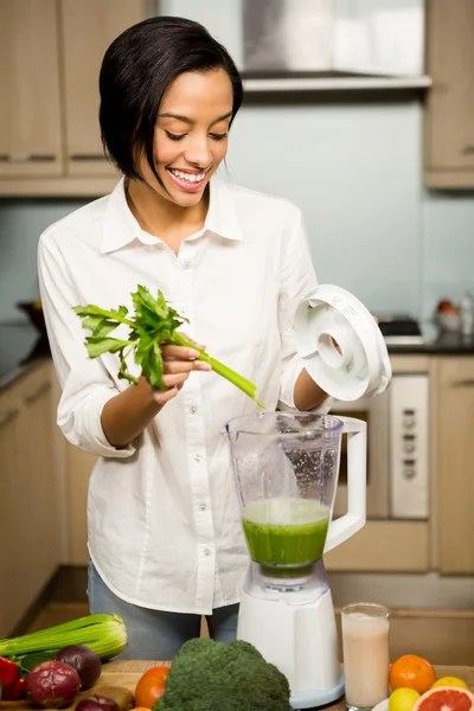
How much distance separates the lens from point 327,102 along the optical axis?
3.77 m

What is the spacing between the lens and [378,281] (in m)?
3.85

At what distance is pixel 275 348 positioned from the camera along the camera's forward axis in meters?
1.53

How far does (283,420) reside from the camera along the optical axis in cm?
129

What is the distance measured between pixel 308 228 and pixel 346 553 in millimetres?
1201

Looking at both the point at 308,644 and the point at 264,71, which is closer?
the point at 308,644

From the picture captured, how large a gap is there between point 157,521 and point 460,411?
2.00 m

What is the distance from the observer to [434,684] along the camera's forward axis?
1.15 meters

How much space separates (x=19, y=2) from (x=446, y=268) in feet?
5.72

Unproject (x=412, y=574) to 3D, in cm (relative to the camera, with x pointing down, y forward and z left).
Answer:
(72, 346, -58)

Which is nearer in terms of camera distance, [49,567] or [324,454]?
[324,454]

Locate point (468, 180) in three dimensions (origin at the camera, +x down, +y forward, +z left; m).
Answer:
(-0.58, 3.47, -0.77)

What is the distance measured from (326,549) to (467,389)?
2.17m

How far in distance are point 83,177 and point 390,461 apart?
4.56 ft

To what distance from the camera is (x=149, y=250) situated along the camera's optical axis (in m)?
1.51

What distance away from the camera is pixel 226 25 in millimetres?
3500

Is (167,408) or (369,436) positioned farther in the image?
(369,436)

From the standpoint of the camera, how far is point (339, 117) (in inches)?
149

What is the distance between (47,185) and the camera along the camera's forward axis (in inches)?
140

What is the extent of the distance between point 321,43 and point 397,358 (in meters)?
1.07

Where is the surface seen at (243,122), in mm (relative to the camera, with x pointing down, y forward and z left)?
(-844, 3793, -24)

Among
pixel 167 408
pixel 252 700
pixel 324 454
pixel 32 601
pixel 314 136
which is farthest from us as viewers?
pixel 314 136

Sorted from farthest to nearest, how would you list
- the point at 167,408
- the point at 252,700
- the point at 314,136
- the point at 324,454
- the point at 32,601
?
the point at 314,136, the point at 32,601, the point at 167,408, the point at 324,454, the point at 252,700
